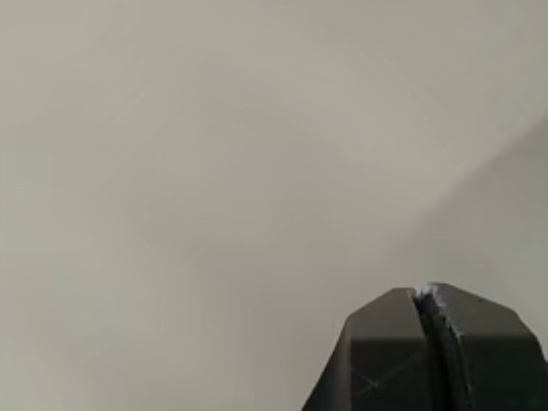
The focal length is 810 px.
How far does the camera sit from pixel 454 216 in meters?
0.227

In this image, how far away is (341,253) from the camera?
0.722 ft

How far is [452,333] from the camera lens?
74 mm

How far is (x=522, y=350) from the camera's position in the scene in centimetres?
7.1

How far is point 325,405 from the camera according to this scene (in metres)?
0.071

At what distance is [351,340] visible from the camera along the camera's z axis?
75 millimetres

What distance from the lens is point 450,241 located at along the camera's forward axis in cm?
22.3

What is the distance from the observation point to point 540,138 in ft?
0.789
